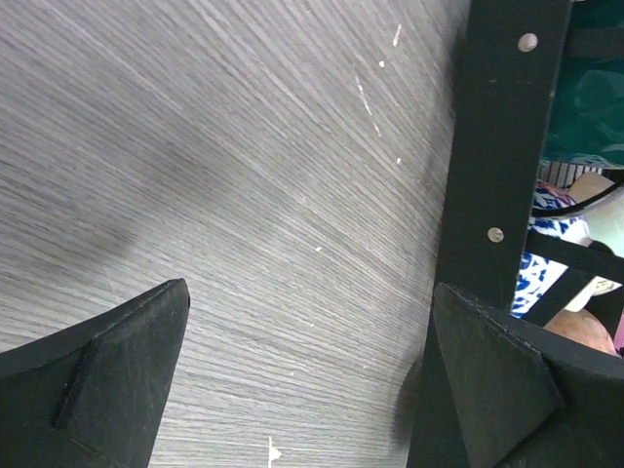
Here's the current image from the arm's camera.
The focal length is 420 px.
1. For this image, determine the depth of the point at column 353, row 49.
8.0 inches, roughly.
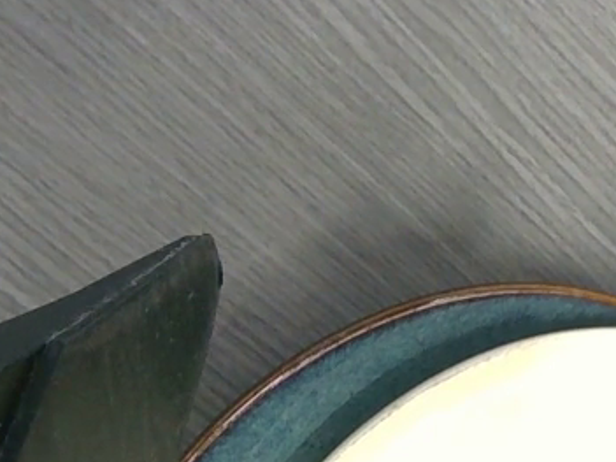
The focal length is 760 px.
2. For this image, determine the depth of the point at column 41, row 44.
7.7 inches, roughly.
